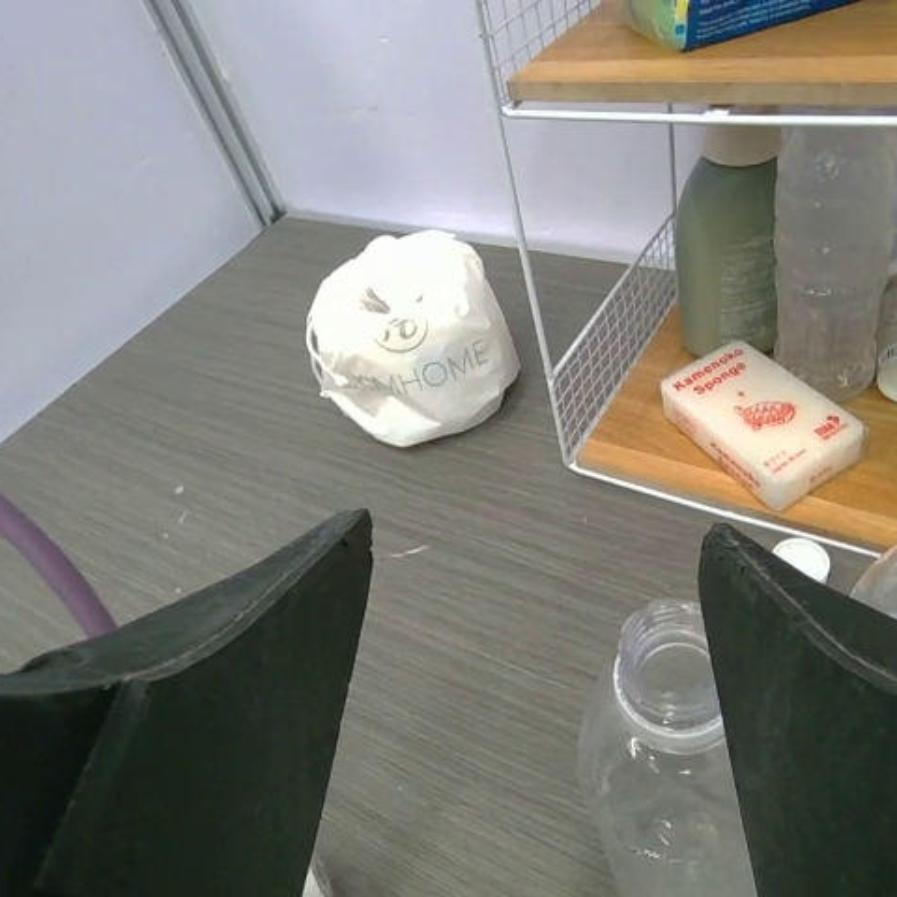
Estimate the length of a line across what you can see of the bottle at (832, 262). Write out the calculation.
Real span ≈ 5.9 cm
Edges: (777, 259), (887, 266)
Span in the image = √((887 − 777)² + (266 − 259)²) = 110 px
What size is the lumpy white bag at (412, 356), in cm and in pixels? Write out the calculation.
Real span ≈ 14.9 cm
Edges: (370, 245), (443, 435)
Span in the image = √((443 − 370)² + (435 − 245)²) = 204 px
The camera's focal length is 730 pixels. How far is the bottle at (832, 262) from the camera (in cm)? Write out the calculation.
Distance = focal length × real span / span in the image = 730 × 5.9 / 110 = 39.2 cm
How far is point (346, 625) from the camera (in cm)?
13.4
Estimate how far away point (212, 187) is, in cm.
81.4
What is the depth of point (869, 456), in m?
0.434
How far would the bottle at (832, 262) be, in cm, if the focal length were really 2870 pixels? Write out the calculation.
Distance = focal length × real span / span in the image = 2870 × 5.9 / 110 = 153.9 cm
